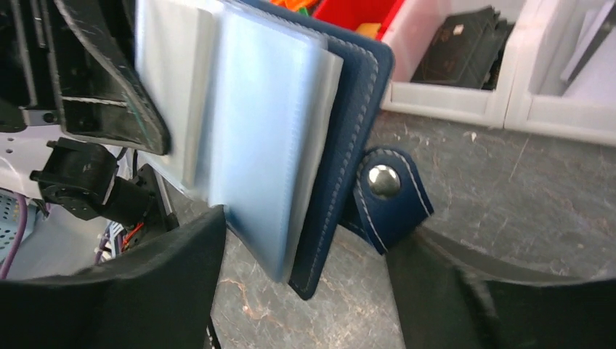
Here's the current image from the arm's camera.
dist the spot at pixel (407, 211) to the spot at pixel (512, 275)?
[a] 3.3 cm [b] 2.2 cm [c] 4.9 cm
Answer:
a
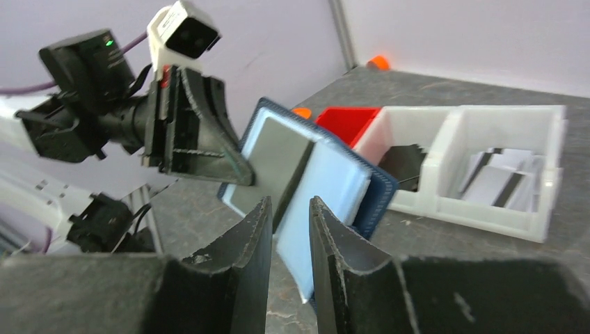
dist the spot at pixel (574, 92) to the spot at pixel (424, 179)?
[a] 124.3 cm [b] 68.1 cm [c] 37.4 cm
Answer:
c
